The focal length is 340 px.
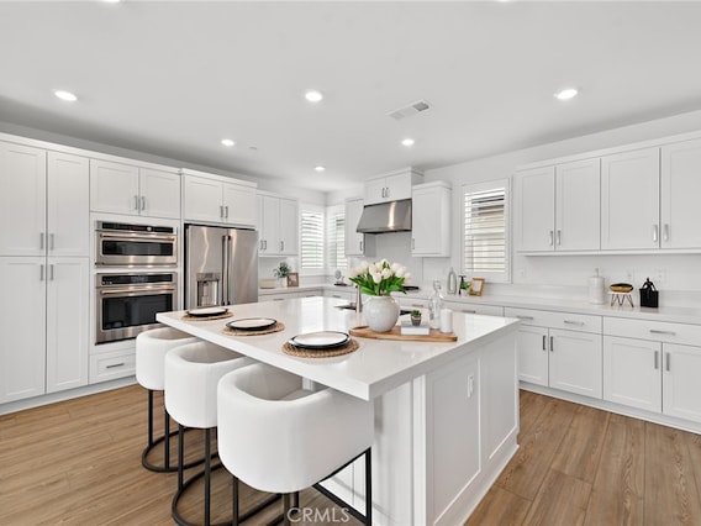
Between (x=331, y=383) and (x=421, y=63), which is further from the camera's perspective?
(x=421, y=63)

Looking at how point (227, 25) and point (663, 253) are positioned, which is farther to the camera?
point (663, 253)

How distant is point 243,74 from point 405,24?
117 centimetres

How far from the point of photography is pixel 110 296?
3.42 meters

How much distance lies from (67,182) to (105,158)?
1.35 feet

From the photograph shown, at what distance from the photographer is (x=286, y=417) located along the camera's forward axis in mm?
1138

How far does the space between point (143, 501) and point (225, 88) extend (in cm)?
272

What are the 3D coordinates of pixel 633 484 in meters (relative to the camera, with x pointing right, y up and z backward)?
(1.65, -1.29, -1.95)

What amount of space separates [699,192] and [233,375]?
12.1 feet

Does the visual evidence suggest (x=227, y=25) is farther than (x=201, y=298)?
No

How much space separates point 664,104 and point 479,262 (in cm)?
221

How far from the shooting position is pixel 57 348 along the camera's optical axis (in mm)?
3143

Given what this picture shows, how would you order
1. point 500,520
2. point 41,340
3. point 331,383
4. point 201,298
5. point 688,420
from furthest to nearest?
point 201,298, point 41,340, point 688,420, point 500,520, point 331,383

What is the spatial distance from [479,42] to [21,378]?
4.39 metres

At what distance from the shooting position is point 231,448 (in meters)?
1.23

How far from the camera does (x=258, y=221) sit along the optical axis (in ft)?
16.2

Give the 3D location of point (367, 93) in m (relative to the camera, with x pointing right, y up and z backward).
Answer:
(0.13, 1.31, -2.62)

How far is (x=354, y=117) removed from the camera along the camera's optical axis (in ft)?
10.1

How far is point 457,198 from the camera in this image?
4.47 metres

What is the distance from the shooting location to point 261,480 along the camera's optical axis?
3.83ft

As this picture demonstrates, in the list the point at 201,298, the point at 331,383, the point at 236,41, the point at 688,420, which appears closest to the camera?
the point at 331,383

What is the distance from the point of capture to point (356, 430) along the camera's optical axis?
1.34 m

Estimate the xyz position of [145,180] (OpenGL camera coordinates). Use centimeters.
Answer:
(-221, 88, -367)
